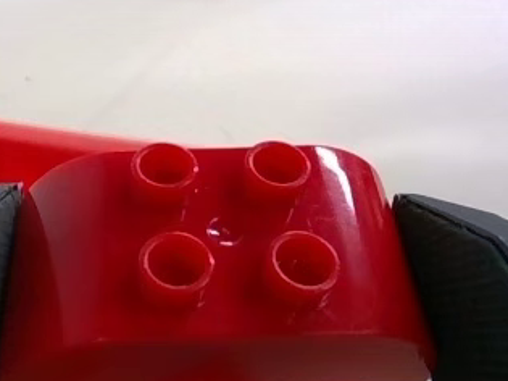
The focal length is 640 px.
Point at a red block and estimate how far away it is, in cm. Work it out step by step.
Pixel: (233, 270)
Opposite edges: (12, 282), (403, 255)
Size in the image = √((403 - 12)² + (282 - 255)²) = 392 px
True size ≈ 5.5 cm
Distance = focal length · true size / size in the image = 640 · 5.5 / 392 = 9.0 cm
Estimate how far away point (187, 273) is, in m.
0.082
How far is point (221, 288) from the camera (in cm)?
8.1
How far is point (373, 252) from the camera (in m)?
0.086
